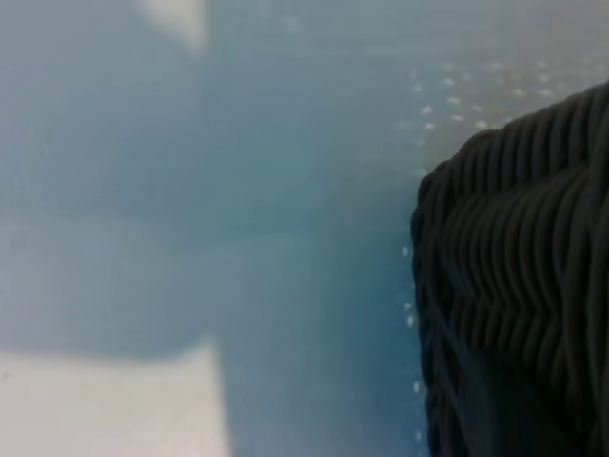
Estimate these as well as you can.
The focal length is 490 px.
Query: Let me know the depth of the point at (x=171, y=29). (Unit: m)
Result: 0.142 m.
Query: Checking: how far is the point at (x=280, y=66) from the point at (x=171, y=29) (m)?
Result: Just about 0.033 m.
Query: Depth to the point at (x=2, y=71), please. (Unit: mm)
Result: Looks like 140 mm.
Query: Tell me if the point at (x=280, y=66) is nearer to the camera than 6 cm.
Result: No.
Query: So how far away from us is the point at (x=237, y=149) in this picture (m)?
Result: The point at (x=237, y=149) sits about 0.144 m away.
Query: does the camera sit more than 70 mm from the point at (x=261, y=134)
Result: Yes.
